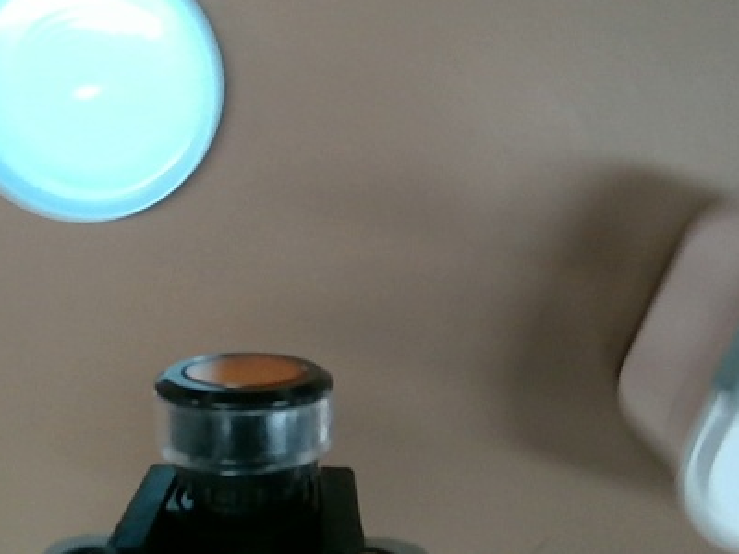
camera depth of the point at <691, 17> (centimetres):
55.4
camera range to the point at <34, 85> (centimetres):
47.7
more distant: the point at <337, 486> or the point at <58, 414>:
point at <58, 414>
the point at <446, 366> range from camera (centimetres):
59.3
